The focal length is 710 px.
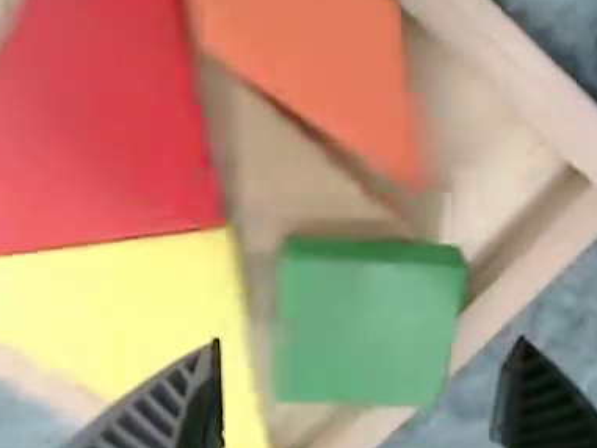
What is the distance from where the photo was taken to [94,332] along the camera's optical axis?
0.497ft

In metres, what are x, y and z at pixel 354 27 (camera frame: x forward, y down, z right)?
(0.113, -0.031, 0.009)

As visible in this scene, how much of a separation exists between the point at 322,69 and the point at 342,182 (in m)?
0.025

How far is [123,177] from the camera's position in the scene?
5.31 inches

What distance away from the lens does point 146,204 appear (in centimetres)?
13.7

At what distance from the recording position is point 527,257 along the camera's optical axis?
0.141m

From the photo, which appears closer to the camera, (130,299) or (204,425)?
(204,425)

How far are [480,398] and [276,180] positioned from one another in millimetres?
70

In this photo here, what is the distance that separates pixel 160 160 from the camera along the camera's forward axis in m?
0.133

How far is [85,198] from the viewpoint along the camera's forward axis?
137 millimetres

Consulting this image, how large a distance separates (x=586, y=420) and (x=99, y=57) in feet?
0.318

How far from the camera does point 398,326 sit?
0.140m

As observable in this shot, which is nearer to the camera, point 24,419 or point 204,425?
point 204,425

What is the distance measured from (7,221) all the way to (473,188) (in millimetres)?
90

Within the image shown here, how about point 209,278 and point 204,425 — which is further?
point 209,278

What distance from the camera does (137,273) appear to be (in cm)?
14.4

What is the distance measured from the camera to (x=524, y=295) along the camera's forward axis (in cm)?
14.6

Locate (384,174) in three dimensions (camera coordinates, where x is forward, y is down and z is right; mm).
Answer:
(129, -9, 15)

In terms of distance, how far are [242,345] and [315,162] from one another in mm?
46

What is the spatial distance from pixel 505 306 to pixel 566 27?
5.6 cm

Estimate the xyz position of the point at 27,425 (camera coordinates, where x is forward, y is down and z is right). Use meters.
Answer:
(0.168, 0.048, -0.065)
